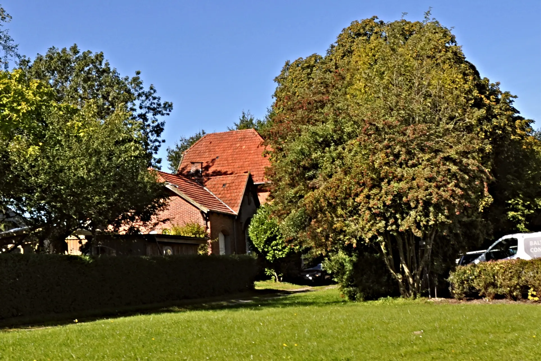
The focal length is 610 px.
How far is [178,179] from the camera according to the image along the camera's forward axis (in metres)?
36.6

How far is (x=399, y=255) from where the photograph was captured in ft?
73.1

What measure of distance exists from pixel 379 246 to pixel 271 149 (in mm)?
17840

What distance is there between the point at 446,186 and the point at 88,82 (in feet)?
94.6

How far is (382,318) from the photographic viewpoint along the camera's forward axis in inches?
577

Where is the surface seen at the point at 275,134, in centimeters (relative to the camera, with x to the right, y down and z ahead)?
(23, -195, 2606)

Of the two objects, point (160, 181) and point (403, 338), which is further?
point (160, 181)

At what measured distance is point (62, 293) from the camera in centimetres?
2005

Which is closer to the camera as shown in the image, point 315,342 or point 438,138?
point 315,342

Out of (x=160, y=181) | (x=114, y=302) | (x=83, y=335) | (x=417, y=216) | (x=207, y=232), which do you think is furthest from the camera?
(x=207, y=232)

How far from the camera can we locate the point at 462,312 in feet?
51.1

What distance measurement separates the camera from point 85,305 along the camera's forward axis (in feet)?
68.9

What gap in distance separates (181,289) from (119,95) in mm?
18607

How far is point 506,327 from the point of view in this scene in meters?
12.4

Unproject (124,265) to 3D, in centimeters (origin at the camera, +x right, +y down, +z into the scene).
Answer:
(-541, 316, 2280)

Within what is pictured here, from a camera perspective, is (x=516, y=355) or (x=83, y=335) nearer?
(x=516, y=355)

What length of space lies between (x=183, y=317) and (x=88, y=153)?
23.2ft

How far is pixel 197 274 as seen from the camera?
26562 millimetres

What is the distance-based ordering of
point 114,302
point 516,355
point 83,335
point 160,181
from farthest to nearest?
point 160,181, point 114,302, point 83,335, point 516,355

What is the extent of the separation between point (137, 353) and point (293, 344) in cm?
276

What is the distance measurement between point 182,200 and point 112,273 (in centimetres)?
1243

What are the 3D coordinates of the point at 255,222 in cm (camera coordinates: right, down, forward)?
(-89, 244, 3584)

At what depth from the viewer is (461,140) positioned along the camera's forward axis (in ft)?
63.7
